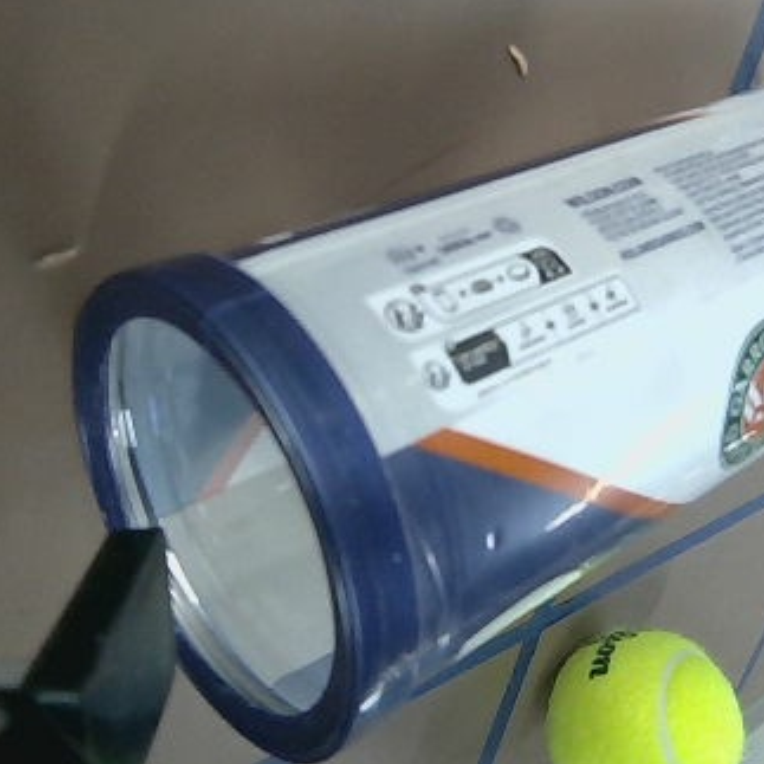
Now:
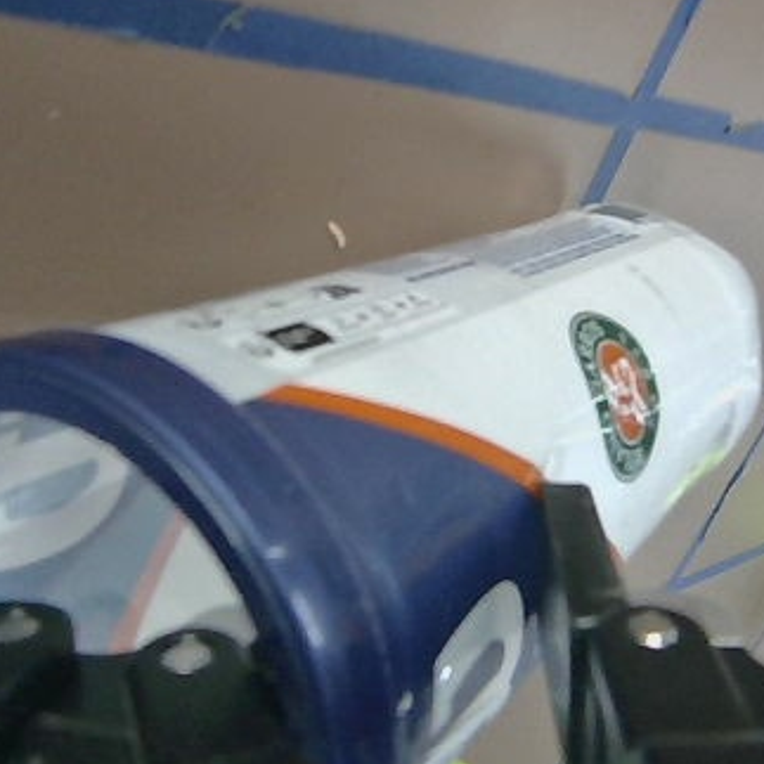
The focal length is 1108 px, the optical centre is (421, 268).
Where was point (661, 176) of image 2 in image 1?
out of view
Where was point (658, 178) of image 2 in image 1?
out of view
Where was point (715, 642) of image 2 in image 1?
on the gripper
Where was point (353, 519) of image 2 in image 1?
moved
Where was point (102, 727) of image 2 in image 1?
on the gripper
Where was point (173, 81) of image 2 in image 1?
out of view
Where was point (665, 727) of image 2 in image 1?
on the gripper
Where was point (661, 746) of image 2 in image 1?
on the gripper
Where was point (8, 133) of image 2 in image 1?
out of view
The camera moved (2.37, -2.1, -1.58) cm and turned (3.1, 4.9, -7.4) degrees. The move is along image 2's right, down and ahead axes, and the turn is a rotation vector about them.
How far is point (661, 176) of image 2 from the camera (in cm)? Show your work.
Same point in image 1: out of view, so can't triangulate
Estimated depth: about 33.3 cm
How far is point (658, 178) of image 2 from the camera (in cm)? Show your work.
Same point in image 1: out of view, so can't triangulate
Estimated depth: about 33.2 cm
